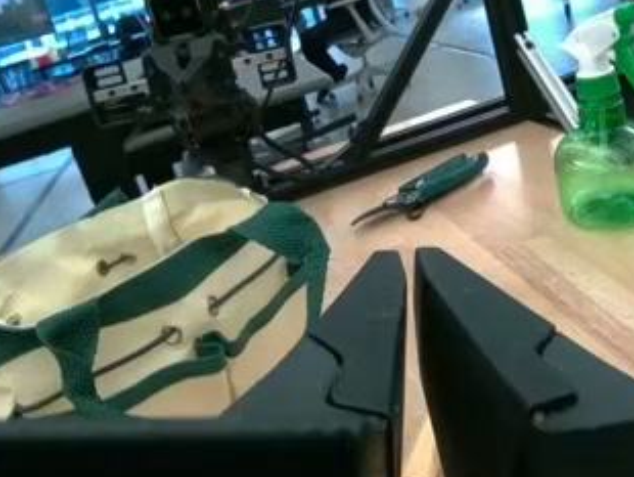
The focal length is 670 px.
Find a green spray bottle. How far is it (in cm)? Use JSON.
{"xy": [612, 152], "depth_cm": 48.7}
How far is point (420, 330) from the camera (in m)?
0.098
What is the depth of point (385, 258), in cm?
10.1
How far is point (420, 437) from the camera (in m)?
0.324
